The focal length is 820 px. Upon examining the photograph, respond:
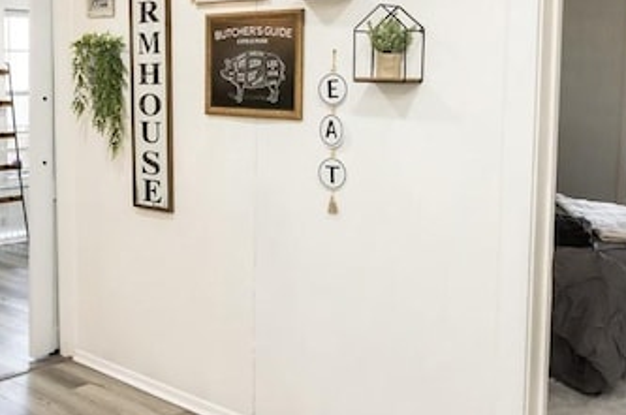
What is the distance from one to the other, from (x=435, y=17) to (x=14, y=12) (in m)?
5.66

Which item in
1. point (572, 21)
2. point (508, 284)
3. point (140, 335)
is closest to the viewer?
point (508, 284)

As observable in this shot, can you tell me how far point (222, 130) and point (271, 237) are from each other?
52cm

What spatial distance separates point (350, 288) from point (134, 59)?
1.56 metres

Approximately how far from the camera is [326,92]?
122 inches

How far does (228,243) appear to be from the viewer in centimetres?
354

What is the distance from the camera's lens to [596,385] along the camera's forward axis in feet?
13.2

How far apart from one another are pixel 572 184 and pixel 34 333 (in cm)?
477

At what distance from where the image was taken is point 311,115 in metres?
3.17

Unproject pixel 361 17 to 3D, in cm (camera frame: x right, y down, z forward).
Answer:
(18, -69, 296)

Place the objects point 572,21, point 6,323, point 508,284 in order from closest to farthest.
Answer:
point 508,284, point 6,323, point 572,21

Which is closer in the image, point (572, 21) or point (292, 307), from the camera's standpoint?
point (292, 307)

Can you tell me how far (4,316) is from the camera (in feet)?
16.8

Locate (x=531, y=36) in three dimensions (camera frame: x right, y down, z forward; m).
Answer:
(0.67, -0.53, 2.56)

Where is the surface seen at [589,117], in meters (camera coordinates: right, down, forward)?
(2.32, -0.77, 7.03)

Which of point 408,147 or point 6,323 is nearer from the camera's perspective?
point 408,147

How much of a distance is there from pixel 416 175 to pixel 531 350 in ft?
2.26

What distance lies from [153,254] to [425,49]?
174 cm

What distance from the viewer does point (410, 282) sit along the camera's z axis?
2965 millimetres

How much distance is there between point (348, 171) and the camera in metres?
3.08

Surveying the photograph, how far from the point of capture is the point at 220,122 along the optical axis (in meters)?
3.49

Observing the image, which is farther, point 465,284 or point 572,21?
point 572,21

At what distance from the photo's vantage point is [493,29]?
2.65 m
